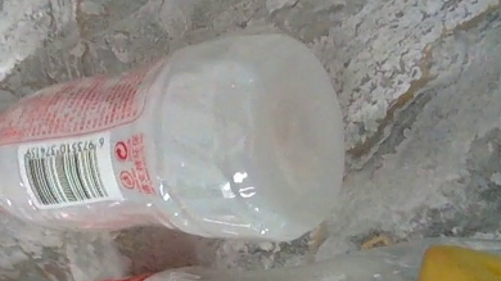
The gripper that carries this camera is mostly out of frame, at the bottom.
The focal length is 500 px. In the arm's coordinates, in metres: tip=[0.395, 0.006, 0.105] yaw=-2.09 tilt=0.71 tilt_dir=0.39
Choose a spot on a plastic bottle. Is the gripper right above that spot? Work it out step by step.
Plastic bottle: pixel (215, 141)
Going straight down, the gripper lands at: (265, 230)
Error right in the picture ≈ -0.008 m
Error up in the picture ≈ 0.022 m
Picture right, in the arm's axes = (cos(yaw), sin(yaw)) = (cos(-2.09), sin(-2.09)) = (-0.496, -0.868)
Picture up, in the arm's axes = (-sin(yaw), cos(yaw)) = (0.868, -0.496)
Move = error right × picture right + error up × picture up = -0.008 × (-0.496, -0.868) + 0.022 × (0.868, -0.496) = (0.023, -0.004) m
Goal = tip + move = (0.395, 0.006) + (0.023, -0.004) = (0.418, 0.002) m
Distance to move = √(0.023² + (-0.004)²) = 0.023 m
Lined up (within 0.02 m)? 0.023 ≥ 0.02, so no
